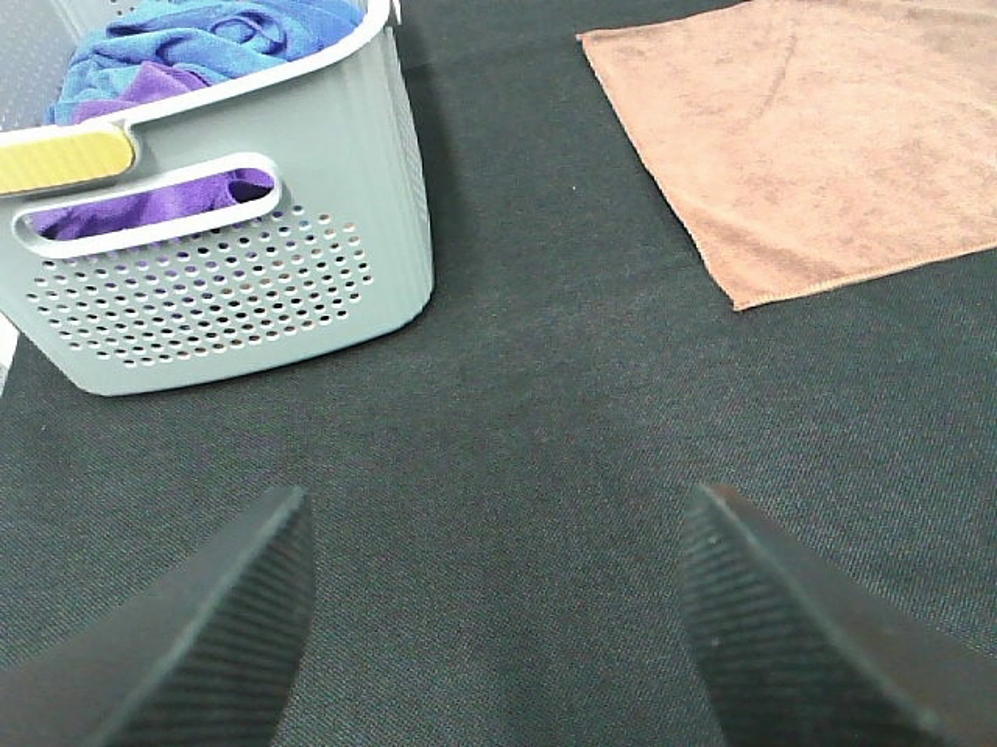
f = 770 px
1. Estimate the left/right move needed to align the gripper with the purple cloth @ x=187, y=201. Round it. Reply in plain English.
15 centimetres to the left to line up with the purple cloth @ x=187, y=201.
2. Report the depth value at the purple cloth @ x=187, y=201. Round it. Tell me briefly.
Estimated at 40 centimetres.
